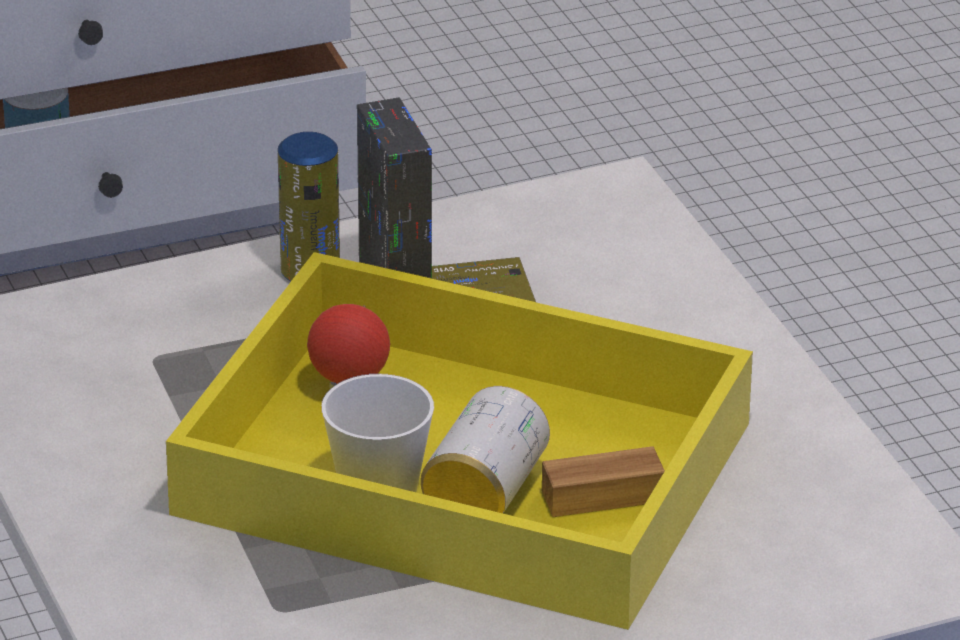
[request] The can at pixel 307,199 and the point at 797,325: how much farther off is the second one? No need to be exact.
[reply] 4 ft
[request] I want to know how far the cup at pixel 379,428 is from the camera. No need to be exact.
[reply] 11 ft
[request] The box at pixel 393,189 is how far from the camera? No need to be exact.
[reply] 11 ft
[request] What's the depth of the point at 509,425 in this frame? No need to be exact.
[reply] 11 ft
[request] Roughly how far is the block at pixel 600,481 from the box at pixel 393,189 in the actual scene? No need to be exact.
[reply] 1 ft
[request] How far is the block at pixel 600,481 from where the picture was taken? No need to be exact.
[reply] 11 ft
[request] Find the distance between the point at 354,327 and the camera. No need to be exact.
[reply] 11 ft
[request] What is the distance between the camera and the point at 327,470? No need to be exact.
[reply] 11 ft
